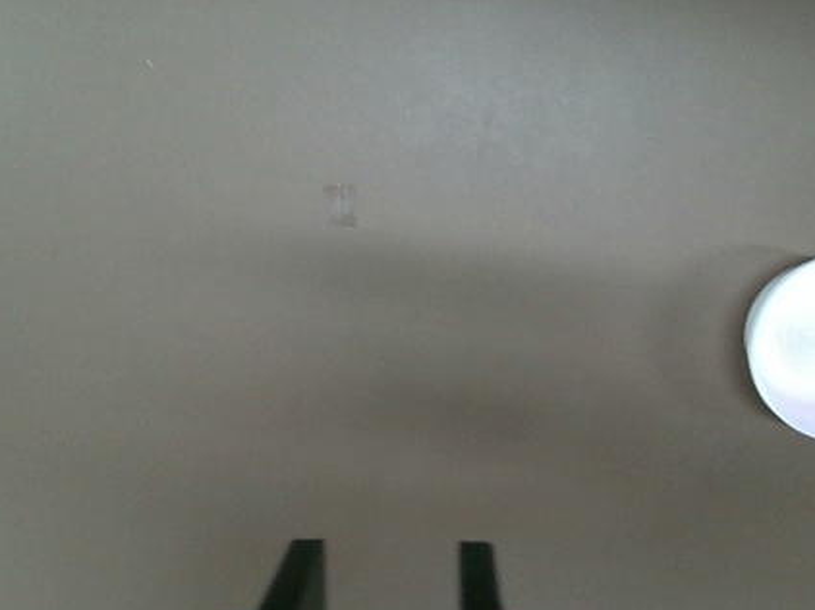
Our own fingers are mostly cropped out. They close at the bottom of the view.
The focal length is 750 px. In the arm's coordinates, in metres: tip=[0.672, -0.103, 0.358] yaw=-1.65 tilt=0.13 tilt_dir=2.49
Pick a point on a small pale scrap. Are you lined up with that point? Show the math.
Small pale scrap: pixel (342, 215)
Spot straight below the gripper: (460, 285)
Gap right in the picture ≈ -0.080 m
Gap up in the picture ≈ 0.049 m
Picture right, in the arm's axes = (cos(yaw), sin(yaw)) = (cos(-1.65), sin(-1.65)) = (-0.079, -0.997)
Picture up, in the arm's axes = (-sin(yaw), cos(yaw)) = (0.997, -0.079)
Move = gap right × picture right + gap up × picture up = -0.080 × (-0.079, -0.997) + 0.049 × (0.997, -0.079) = (0.055, 0.076) m
New position = tip + move = (0.672, -0.103) + (0.055, 0.076) = (0.727, -0.027) m
Length of the move = √(0.055² + 0.076²) = 0.094 m
Lined up (within 0.02 m)? 0.094 ≥ 0.02, so no
